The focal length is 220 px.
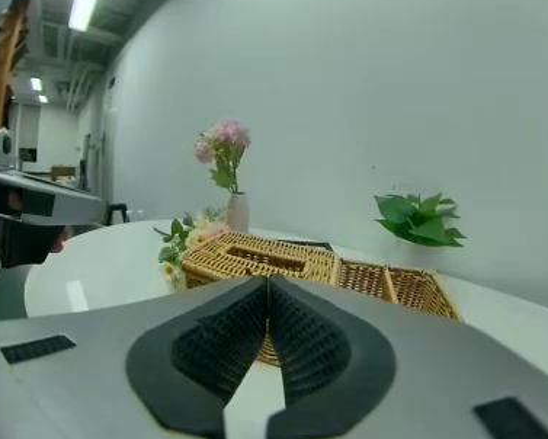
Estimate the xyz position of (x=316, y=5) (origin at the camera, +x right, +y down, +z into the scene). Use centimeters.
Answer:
(14.4, -66.6, 48.2)

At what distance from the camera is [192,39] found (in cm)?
92.2

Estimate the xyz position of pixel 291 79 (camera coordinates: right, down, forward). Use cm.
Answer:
(5.9, -44.0, 60.0)

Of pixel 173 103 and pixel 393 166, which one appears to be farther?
pixel 173 103

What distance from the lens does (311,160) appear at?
61.7 cm

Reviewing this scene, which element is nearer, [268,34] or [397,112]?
[397,112]

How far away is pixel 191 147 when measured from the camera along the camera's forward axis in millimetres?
1018

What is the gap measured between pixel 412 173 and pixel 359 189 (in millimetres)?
136

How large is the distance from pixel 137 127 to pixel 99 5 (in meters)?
2.135

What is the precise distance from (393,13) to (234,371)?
72.6 centimetres

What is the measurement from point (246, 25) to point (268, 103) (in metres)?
0.403

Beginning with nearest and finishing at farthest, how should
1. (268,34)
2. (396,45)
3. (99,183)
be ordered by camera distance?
(396,45) → (268,34) → (99,183)

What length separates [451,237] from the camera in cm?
30.6

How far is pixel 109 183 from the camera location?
2377mm

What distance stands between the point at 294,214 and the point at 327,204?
0.118 meters

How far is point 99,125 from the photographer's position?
9.565 ft

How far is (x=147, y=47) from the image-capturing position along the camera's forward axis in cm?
137.3

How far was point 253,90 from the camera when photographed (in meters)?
0.704

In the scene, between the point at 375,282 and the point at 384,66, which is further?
the point at 384,66

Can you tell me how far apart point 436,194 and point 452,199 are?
0.038 metres

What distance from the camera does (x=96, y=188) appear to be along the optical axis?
313.1 cm

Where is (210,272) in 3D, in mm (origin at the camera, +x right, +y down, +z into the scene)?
(-69, 60, 240)

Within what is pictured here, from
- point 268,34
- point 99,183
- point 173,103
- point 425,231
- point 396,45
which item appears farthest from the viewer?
point 99,183
